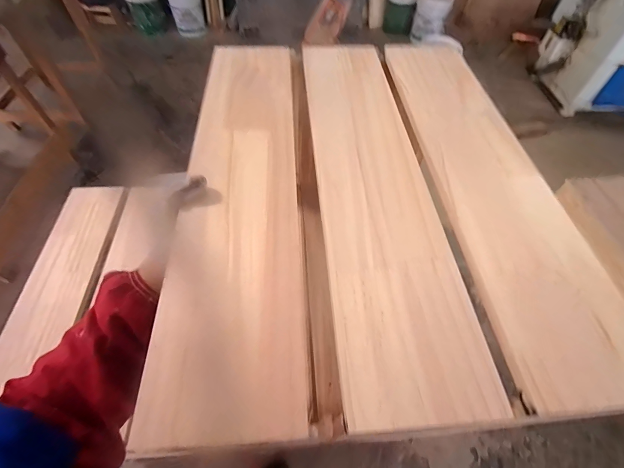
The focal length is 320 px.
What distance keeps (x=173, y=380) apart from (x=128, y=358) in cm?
9.6

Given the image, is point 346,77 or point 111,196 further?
point 111,196

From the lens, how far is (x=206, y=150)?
40.1cm

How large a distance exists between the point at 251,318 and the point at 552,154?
252.9 cm

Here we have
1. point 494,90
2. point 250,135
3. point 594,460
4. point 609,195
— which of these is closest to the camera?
point 250,135

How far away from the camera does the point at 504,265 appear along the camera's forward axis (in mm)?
321

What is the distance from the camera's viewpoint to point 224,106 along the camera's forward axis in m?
0.450

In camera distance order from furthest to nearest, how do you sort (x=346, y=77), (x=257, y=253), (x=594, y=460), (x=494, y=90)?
(x=494, y=90) → (x=594, y=460) → (x=346, y=77) → (x=257, y=253)

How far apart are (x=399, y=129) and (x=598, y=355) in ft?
1.084

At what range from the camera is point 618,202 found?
152.4cm

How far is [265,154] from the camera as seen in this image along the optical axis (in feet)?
1.314

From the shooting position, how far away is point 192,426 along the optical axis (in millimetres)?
236

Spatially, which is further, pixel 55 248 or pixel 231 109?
pixel 55 248

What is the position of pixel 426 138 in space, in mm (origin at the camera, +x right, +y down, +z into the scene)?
(158, -132, 438)

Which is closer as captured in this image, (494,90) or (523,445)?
(523,445)

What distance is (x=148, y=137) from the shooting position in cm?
188.1

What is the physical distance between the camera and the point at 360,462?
1168 millimetres

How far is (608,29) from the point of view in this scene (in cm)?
195.6

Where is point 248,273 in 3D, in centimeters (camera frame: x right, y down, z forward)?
(-6.2, 3.9, 31.1)

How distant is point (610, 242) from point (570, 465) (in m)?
1.023

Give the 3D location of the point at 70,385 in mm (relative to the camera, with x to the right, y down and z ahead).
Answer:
(-228, 143, 299)

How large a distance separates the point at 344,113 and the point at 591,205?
5.853 ft

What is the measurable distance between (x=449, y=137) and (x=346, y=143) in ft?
0.486
